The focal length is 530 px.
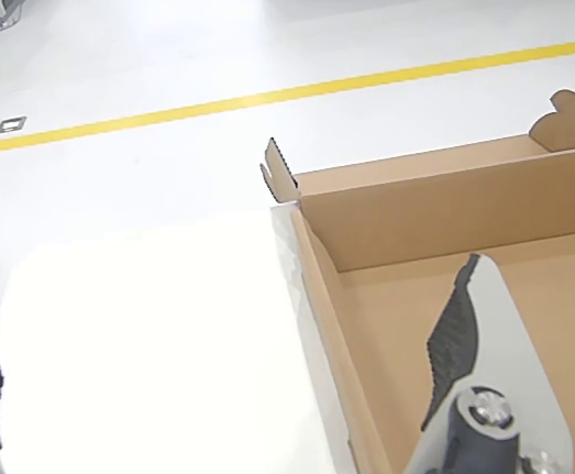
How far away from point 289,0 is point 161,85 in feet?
3.251

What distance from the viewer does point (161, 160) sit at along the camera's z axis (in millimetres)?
1829

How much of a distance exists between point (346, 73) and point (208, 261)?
74.90 inches

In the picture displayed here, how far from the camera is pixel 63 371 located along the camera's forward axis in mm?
354

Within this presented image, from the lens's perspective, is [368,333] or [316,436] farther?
[368,333]

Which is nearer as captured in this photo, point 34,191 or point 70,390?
point 70,390

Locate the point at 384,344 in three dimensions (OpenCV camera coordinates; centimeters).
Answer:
(6.3, 7.1, 36.2)

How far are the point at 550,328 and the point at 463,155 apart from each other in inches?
12.16

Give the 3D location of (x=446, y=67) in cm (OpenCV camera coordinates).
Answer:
(61.2, -65.7, 215.2)

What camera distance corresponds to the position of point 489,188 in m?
0.413

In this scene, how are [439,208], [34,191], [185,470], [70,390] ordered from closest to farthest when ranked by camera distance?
[185,470]
[70,390]
[439,208]
[34,191]

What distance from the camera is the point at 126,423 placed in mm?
327

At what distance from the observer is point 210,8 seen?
2852mm

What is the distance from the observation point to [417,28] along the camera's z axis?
7.976ft

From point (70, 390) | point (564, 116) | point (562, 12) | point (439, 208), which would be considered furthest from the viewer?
point (562, 12)

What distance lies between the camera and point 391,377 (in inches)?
13.46

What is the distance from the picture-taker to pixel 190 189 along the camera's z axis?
1691 mm

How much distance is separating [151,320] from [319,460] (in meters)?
0.158

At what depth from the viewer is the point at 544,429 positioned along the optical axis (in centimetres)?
9.0

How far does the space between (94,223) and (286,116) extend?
0.821 m

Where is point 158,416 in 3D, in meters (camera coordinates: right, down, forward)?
(-0.083, 0.117, 0.333)

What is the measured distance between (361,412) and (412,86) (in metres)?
1.960
